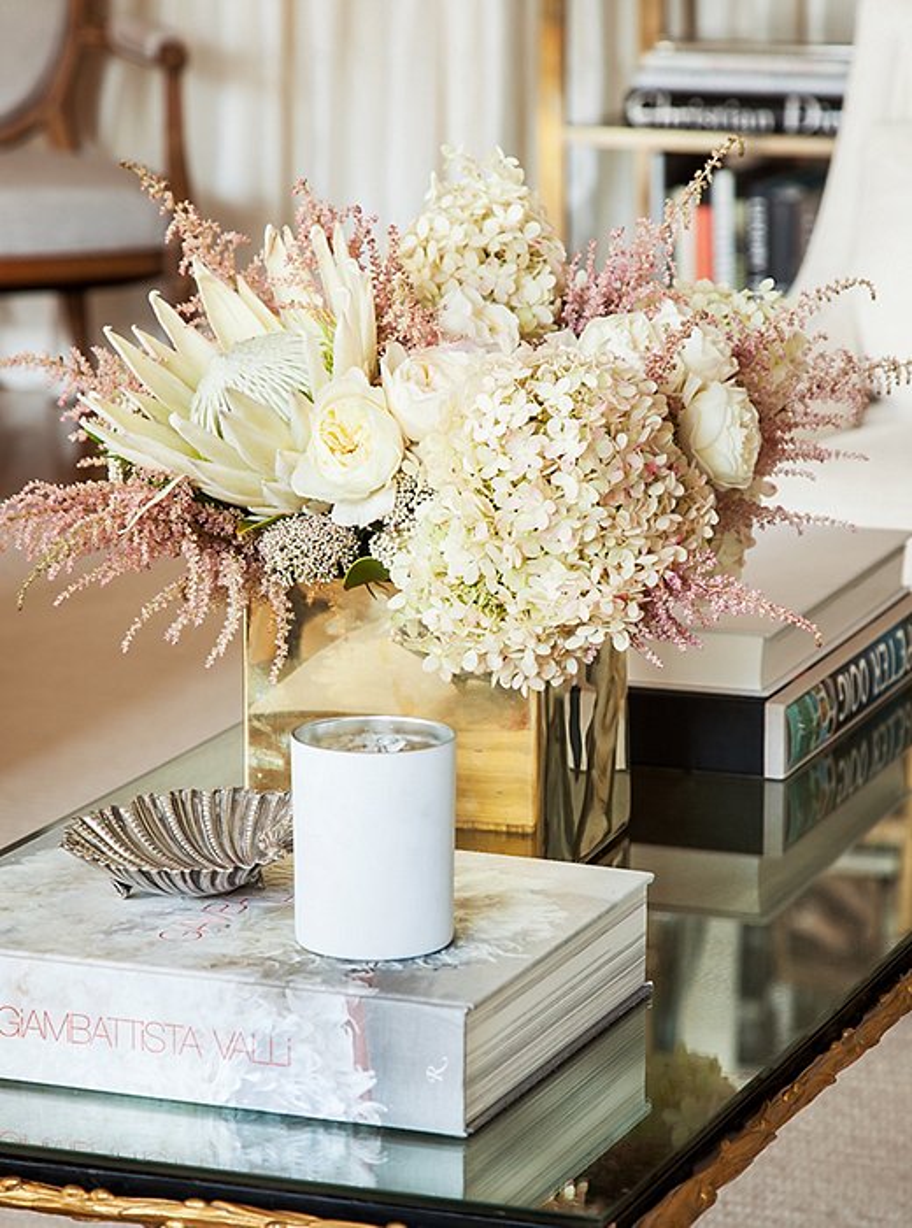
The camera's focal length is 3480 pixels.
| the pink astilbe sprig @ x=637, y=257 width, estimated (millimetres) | 44 |
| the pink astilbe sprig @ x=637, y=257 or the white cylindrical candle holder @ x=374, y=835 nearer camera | white cylindrical candle holder |
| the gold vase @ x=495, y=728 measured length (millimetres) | 224 |
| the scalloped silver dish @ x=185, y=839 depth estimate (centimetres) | 174.3 |
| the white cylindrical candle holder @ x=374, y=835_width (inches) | 2.9 |
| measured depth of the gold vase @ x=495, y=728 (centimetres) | 189.2 |
